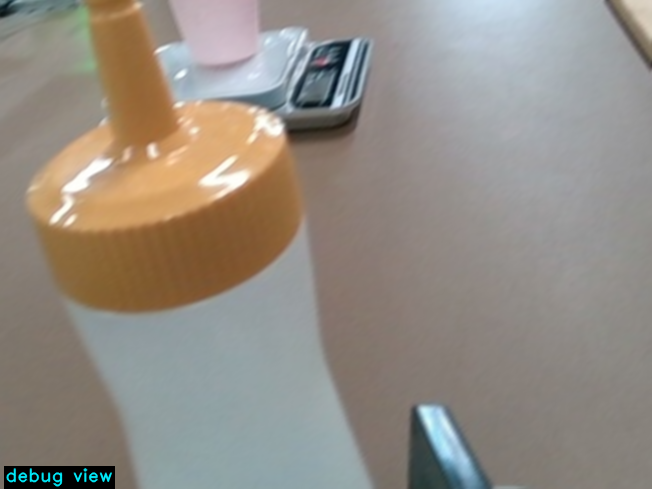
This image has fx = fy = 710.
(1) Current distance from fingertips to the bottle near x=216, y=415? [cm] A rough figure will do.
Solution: 3
